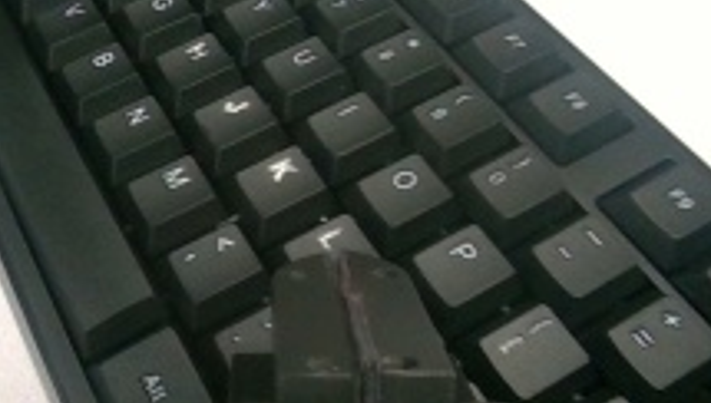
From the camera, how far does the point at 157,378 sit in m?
0.117

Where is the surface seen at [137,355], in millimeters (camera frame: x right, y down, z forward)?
(-38, 26, 119)

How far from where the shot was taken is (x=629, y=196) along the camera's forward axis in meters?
0.139

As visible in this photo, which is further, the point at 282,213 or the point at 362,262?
the point at 282,213

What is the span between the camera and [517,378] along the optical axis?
118 mm

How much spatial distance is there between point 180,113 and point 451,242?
0.210 feet

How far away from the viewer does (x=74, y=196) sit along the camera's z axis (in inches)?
5.44

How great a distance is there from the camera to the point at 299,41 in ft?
0.541

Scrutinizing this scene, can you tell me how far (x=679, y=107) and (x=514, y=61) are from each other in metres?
0.052

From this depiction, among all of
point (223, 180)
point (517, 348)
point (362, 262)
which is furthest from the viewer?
point (223, 180)

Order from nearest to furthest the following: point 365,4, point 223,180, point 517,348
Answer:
1. point 517,348
2. point 223,180
3. point 365,4

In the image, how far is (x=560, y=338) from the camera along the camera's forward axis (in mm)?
122

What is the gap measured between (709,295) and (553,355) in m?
0.031

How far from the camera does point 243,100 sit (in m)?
0.151

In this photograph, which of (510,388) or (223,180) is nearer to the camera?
(510,388)

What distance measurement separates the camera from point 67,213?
136 millimetres

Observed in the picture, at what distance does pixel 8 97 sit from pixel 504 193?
10.7cm

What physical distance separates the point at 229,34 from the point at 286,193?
0.048 m

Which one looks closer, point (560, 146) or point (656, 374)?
point (656, 374)

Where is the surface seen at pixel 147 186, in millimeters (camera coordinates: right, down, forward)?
(-41, -3, 138)

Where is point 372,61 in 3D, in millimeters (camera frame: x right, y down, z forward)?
(3, -29, 157)

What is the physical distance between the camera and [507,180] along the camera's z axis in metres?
0.140
